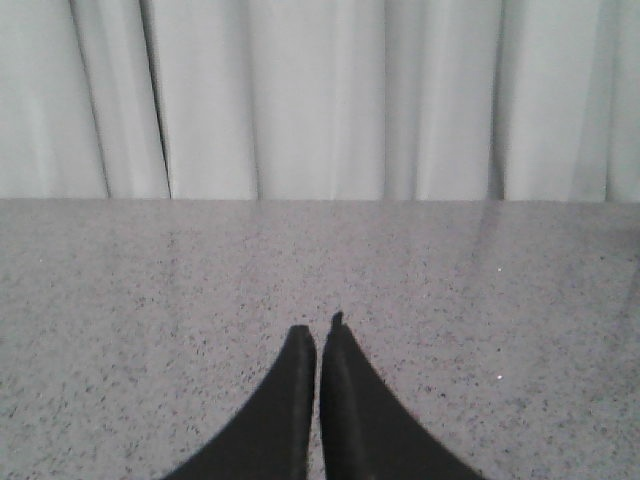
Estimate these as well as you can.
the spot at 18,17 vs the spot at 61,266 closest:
the spot at 61,266
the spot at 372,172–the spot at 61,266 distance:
14 in
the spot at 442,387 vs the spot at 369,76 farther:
the spot at 369,76
